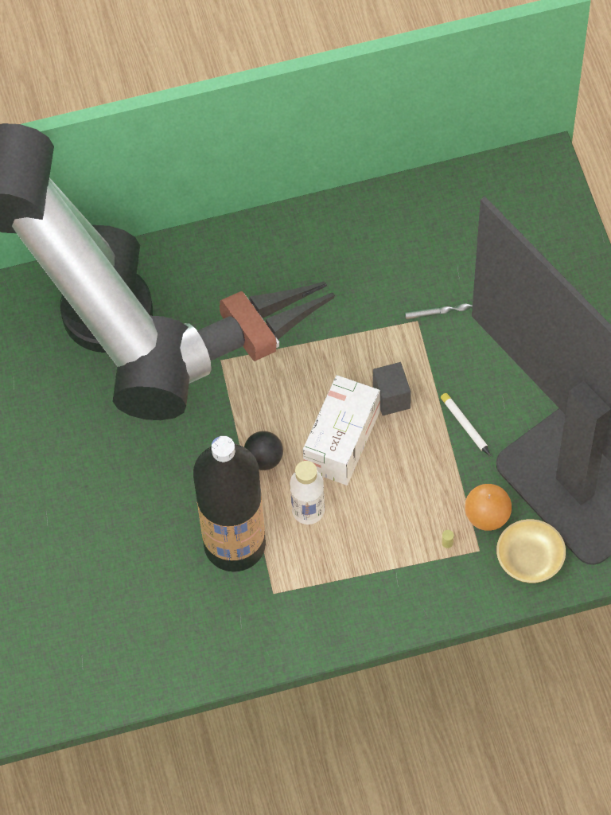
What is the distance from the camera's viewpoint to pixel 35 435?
11.649 ft

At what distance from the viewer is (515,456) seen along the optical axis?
350.6cm

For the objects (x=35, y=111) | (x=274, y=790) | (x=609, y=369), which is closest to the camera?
(x=609, y=369)

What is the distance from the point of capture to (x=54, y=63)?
474.8 cm

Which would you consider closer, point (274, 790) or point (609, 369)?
point (609, 369)

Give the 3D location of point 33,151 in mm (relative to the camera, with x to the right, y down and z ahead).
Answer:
(-366, -345, 3295)

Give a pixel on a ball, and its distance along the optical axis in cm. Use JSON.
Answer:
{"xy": [265, 449], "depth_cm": 347.0}

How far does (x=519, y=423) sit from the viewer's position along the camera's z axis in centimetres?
354.1

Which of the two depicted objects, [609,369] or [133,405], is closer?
[609,369]

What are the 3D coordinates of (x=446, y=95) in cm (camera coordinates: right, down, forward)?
(20.8, -45.8, 359.4)

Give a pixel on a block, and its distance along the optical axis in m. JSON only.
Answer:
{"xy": [392, 388], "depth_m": 3.508}

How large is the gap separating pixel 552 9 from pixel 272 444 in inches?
28.91

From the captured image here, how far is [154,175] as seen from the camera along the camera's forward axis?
3571mm

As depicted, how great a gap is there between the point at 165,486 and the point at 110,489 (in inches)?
3.06

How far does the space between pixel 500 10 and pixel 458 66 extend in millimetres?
109

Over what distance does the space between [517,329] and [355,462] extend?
1.059 feet

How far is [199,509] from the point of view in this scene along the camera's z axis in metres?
3.323

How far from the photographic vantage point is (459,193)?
146.53 inches

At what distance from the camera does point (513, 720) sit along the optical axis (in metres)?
4.114
